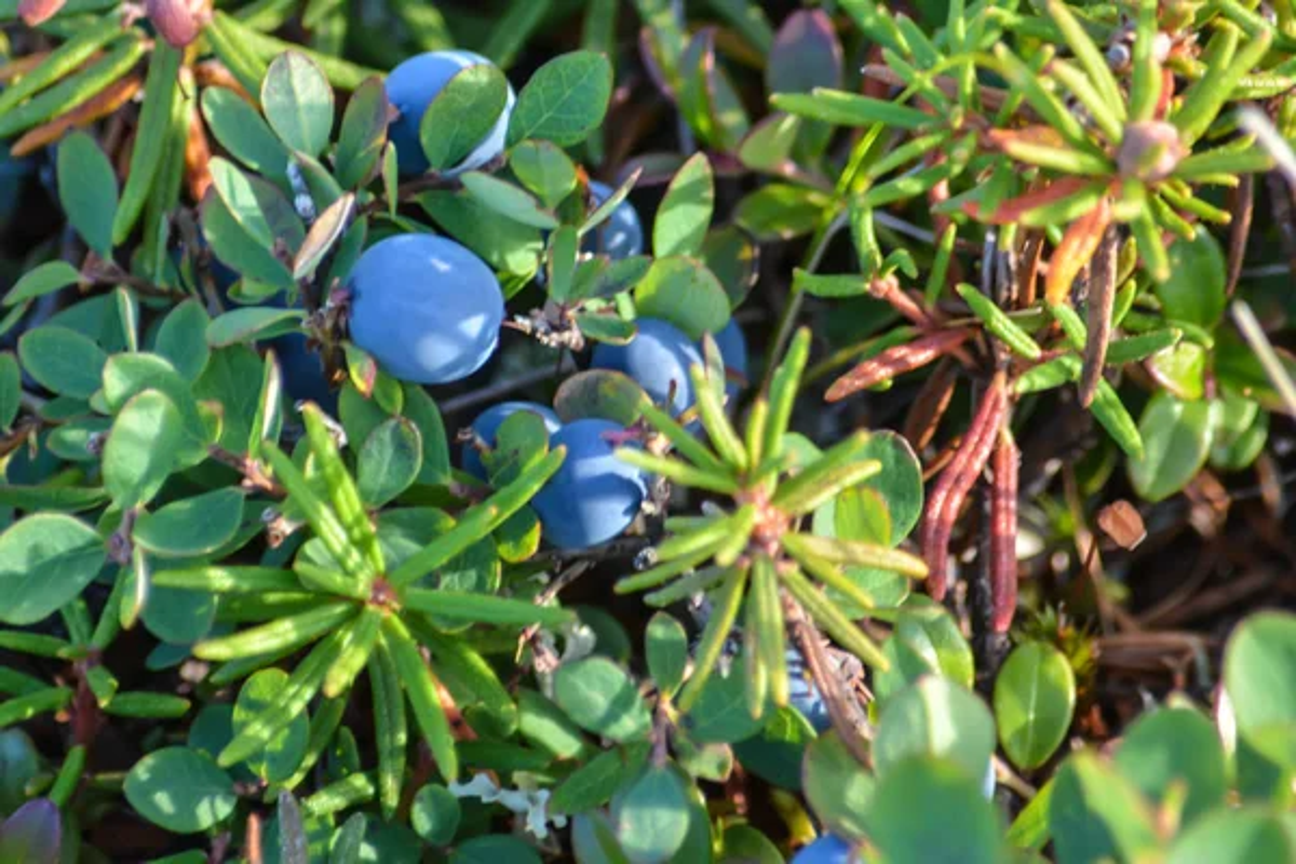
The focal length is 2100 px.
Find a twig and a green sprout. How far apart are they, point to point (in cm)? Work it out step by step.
Twig: at (830, 685), depth ≈ 11.8 cm
Green sprout: at (355, 612), depth ≈ 12.3 cm
Gap in the image plane ≈ 2.8 cm
Depth gap = 12.3 − 11.8 = 0.5 cm
Distance = √(gap in the image plane² + depth gap²) = √(2.8² + 0.5²) = 2.8 cm
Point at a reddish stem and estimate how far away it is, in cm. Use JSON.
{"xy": [960, 484], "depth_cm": 13.6}
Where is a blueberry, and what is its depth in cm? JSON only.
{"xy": [424, 307], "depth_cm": 12.5}
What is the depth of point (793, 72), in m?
0.15
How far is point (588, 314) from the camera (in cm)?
13.1
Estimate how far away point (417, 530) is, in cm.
12.7
